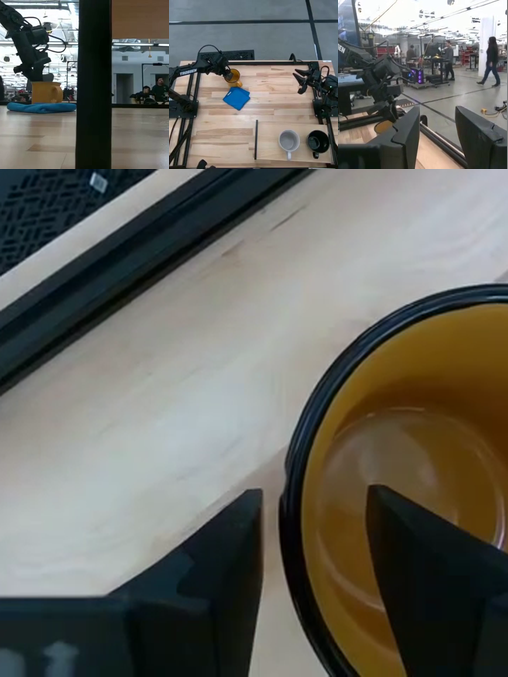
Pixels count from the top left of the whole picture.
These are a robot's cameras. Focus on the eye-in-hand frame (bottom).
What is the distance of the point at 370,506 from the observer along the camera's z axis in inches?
4.04

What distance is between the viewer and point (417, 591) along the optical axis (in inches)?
3.02

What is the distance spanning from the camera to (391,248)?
0.724 feet

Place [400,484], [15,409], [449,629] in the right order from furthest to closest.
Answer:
[15,409]
[400,484]
[449,629]

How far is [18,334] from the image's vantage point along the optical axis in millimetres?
201

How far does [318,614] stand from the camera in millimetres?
98

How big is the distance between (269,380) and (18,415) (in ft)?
0.373

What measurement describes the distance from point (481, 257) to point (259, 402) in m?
0.131

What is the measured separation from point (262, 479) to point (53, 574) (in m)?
0.099

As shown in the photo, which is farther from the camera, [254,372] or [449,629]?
[254,372]

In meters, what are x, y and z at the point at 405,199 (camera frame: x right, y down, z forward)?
(0.076, -0.112, 0.225)

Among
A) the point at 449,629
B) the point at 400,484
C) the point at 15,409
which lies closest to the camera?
the point at 449,629

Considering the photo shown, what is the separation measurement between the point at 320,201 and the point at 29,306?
0.145 meters

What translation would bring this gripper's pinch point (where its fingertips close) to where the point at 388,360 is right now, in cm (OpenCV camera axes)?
(2.4, -3.8, 2.0)

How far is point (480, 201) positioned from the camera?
22.5cm

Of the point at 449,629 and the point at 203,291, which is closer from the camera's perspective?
the point at 449,629

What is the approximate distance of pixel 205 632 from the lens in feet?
0.174

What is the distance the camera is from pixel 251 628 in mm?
88

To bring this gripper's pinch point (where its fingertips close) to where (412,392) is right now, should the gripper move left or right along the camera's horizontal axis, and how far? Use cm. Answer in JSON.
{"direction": "right", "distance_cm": 4.5}

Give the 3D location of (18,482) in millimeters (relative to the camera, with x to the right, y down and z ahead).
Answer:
(-104, 26, 204)

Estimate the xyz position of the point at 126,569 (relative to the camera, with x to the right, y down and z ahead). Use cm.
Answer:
(-5.5, 6.3, 19.7)

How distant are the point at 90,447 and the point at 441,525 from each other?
165 millimetres

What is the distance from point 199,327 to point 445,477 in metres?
0.126

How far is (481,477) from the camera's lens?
17.3 cm

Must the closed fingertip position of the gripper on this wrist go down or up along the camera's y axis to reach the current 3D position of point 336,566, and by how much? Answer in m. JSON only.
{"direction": "down", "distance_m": 0.035}

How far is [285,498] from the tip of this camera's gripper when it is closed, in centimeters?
0.7

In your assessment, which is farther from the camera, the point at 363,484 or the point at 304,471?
the point at 363,484
